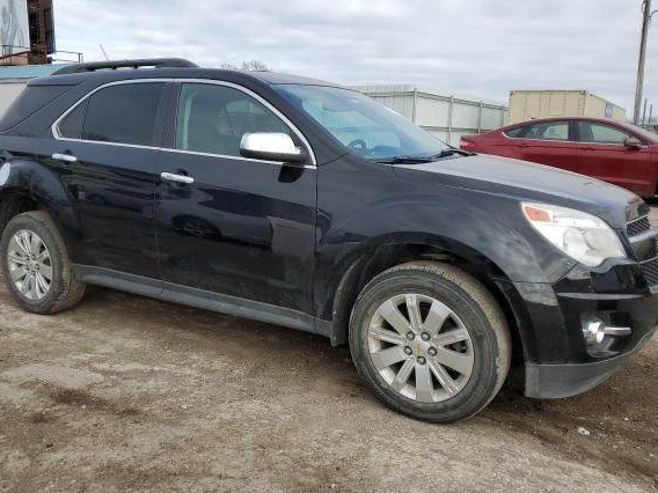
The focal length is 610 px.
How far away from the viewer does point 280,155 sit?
10.6ft

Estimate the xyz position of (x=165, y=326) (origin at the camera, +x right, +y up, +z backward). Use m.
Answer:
(-1.17, -0.58, -4.37)

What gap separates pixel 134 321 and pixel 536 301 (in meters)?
2.95

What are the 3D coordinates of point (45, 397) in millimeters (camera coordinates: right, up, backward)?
(-1486, -793, -3190)

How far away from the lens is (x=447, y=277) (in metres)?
2.88

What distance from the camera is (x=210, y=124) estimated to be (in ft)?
12.1

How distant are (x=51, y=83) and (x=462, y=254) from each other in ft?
11.0

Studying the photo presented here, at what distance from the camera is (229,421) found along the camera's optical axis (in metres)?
2.97

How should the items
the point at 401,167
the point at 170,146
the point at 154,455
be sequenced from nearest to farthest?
1. the point at 154,455
2. the point at 401,167
3. the point at 170,146

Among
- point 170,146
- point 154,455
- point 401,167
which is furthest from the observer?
point 170,146

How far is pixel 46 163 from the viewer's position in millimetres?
4225

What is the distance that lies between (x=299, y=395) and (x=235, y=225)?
100 cm

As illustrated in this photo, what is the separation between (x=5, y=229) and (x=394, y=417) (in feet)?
10.6

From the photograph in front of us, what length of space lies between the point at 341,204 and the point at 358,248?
0.25m

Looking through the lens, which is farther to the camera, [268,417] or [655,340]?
[655,340]

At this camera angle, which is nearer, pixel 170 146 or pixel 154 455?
pixel 154 455

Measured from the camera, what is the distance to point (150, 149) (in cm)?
382

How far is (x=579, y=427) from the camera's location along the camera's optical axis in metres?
3.05

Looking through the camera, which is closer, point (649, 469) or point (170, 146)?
point (649, 469)

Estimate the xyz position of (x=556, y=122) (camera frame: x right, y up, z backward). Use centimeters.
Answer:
(406, 222, -1100)

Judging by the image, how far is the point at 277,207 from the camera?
330 cm

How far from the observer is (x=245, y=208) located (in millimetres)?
3387

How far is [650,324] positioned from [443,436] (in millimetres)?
1129
